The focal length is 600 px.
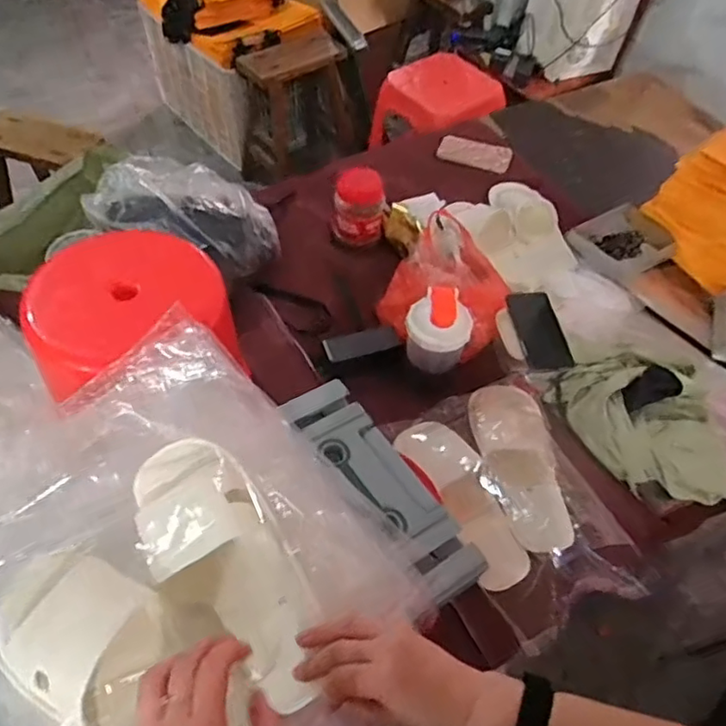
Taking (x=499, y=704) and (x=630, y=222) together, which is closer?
(x=499, y=704)

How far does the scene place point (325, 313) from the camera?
47.98 inches

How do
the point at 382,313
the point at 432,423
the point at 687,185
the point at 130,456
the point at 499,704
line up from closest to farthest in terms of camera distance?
the point at 499,704
the point at 130,456
the point at 432,423
the point at 382,313
the point at 687,185

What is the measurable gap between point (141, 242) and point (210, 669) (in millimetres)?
617

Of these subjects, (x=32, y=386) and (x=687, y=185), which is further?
(x=687, y=185)

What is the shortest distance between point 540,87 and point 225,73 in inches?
52.72

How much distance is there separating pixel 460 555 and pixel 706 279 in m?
1.160

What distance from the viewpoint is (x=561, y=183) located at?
1.660 m

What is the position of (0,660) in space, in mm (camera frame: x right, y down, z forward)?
(-305, 251, 487)

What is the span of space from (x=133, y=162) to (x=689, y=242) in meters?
1.233

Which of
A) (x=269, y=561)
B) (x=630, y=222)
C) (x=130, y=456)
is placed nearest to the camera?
(x=269, y=561)

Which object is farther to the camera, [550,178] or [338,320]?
[550,178]

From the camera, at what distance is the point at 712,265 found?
1.399m

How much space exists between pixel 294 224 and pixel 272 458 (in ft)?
2.618

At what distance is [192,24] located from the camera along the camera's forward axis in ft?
8.295

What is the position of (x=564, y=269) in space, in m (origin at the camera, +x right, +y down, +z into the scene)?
(0.422, -0.193, 1.263)

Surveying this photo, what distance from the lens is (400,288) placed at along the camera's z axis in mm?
1082

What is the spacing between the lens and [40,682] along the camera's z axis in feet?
1.532

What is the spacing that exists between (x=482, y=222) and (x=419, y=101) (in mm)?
1018

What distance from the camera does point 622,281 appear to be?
1308 mm

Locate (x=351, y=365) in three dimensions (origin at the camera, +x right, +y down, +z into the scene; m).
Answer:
(-0.022, 0.007, 1.153)

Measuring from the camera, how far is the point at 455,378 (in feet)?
3.662

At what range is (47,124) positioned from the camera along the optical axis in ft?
5.881
